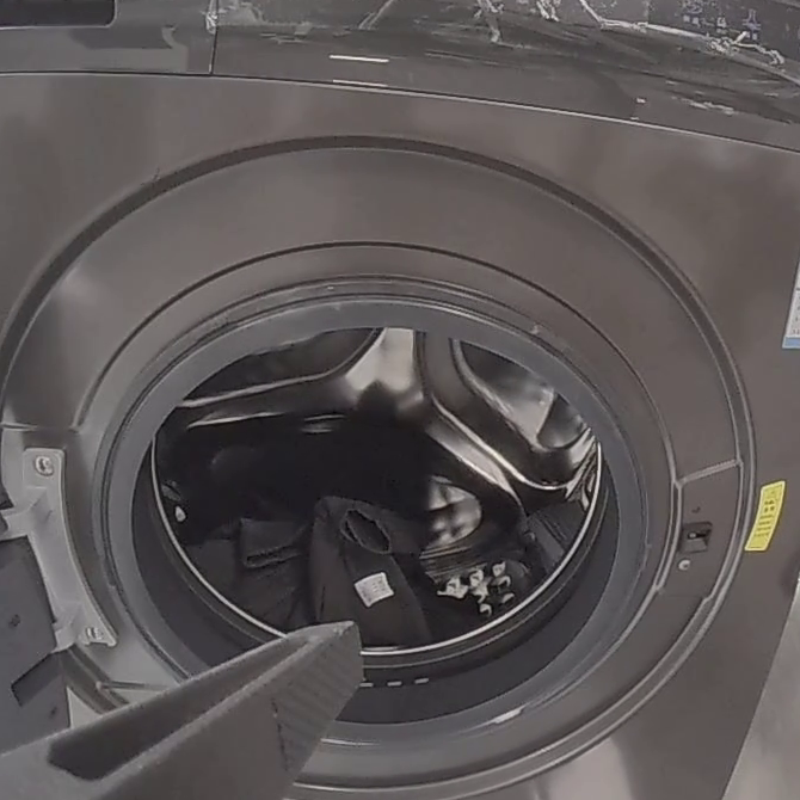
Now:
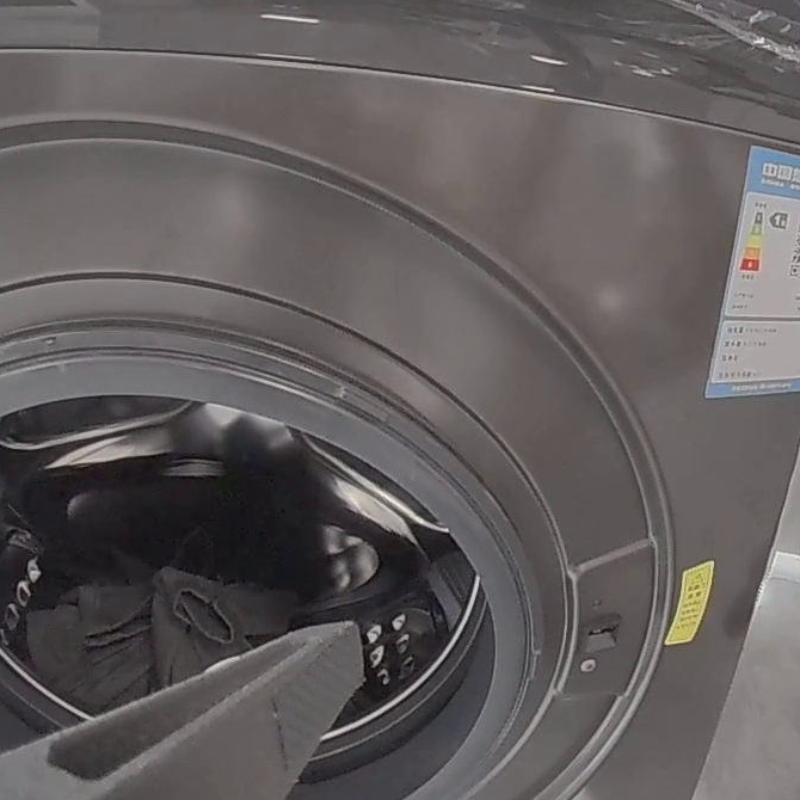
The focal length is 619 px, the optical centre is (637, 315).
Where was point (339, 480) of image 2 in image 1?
[455, 439]
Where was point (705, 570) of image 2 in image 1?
[778, 488]
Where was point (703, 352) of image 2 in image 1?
[782, 313]
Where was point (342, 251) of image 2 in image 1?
[543, 232]
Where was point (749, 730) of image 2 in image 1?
out of view
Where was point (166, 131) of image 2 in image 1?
[432, 147]
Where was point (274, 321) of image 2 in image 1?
[491, 279]
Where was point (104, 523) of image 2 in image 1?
[244, 473]
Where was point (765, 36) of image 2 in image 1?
out of view
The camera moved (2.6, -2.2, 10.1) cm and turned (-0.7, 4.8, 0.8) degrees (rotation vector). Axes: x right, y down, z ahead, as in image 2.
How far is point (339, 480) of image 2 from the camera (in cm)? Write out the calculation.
Same point in image 1: (455, 439)
Lens distortion: too large to triangulate
Estimated depth ~ 50.5 cm
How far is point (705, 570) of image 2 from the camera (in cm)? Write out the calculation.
Same point in image 1: (778, 488)
Lens distortion: too large to triangulate
Estimated depth ~ 30.5 cm
